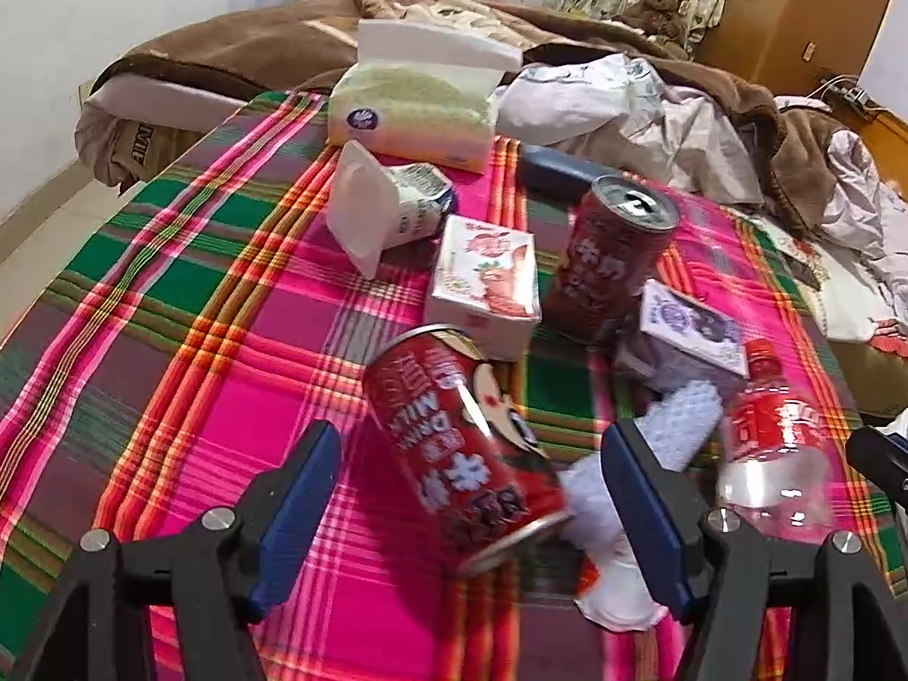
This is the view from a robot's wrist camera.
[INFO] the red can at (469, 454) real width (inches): 1.7
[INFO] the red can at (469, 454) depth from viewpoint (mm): 139
